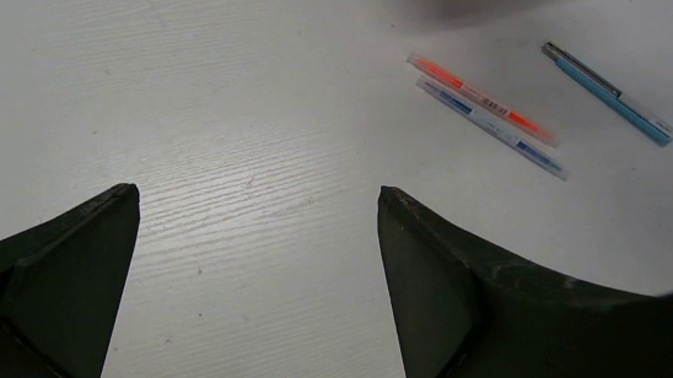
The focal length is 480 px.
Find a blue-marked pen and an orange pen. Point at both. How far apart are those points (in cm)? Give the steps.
Blue-marked pen: at (442, 93), depth ~ 42.7 cm
Orange pen: at (431, 69), depth ~ 43.3 cm
Gap across the image ~ 2.4 cm
Depth gap = 43.3 - 42.7 = 0.6 cm
Total distance = sqrt(gap across the image**2 + depth gap**2) = sqrt(2.4**2 + 0.6**2) = 2.5 cm
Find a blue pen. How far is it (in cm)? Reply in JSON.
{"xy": [630, 109], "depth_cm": 44.9}
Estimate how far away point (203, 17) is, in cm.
42.0
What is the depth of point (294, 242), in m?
0.361
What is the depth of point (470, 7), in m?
0.470
